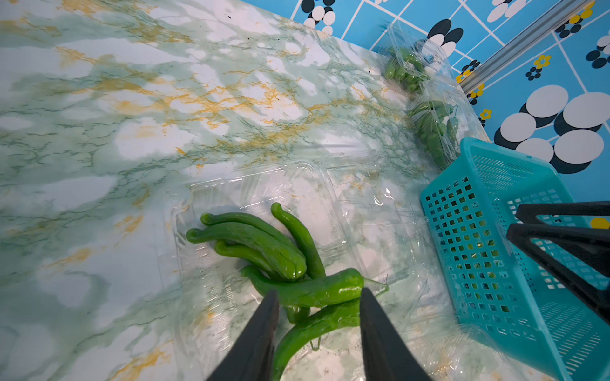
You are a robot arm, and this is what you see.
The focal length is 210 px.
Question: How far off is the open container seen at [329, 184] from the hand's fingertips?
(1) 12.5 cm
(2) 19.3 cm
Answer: (2)

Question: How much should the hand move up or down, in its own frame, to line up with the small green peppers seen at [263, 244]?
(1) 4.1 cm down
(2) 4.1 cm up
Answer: (1)

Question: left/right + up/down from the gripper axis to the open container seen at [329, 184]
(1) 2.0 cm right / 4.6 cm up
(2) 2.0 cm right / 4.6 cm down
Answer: (2)

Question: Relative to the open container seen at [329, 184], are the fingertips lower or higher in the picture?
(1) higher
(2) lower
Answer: (2)

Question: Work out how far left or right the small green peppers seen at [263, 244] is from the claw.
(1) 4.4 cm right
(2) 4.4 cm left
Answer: (2)

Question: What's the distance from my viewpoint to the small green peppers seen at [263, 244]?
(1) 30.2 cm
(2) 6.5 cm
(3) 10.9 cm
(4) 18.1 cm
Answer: (4)

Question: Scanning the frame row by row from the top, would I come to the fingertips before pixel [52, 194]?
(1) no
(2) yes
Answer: (1)

